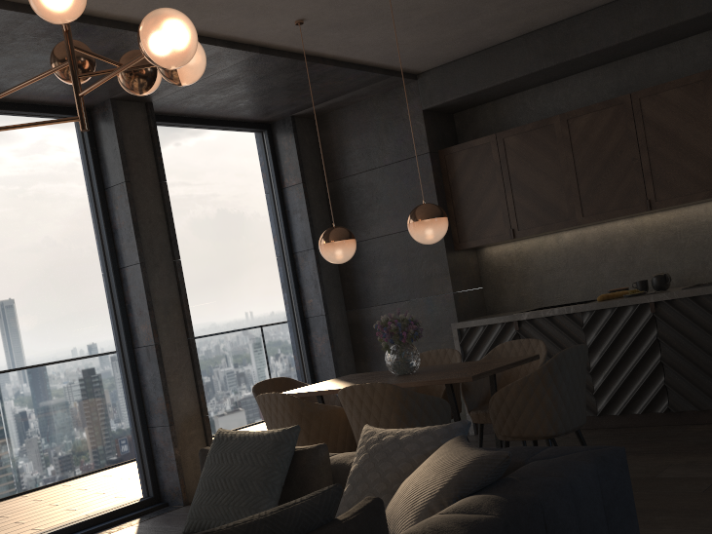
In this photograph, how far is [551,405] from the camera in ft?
14.3

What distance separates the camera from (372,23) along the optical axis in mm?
5853

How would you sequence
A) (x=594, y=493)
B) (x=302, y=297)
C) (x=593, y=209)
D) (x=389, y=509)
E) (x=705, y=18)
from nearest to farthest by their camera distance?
1. (x=594, y=493)
2. (x=389, y=509)
3. (x=705, y=18)
4. (x=593, y=209)
5. (x=302, y=297)

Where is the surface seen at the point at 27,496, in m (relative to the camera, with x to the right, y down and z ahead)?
(-2.17, 1.52, 5.60)

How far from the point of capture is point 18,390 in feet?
18.7

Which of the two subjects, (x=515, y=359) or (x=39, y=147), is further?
(x=39, y=147)

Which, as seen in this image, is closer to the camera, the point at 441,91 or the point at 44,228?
the point at 44,228

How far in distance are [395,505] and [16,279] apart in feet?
12.7

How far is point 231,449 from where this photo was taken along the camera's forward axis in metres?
3.69

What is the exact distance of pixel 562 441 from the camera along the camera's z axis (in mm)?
6189

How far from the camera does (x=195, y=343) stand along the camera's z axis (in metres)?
6.53

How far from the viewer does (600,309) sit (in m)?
6.37

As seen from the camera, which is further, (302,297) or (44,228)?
(302,297)

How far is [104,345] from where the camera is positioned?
627 cm

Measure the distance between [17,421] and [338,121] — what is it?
3860mm

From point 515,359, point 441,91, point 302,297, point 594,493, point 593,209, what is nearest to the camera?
point 594,493

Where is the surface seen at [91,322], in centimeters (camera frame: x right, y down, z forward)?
(-191, 40, 621)

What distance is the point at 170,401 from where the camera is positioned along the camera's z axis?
6.30 meters

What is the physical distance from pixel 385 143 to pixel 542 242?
5.26 feet

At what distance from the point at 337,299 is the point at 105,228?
235 cm

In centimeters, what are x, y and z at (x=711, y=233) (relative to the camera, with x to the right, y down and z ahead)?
(264, -25, 640)

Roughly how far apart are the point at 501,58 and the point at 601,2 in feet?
2.91

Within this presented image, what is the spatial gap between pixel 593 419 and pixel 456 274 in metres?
1.70
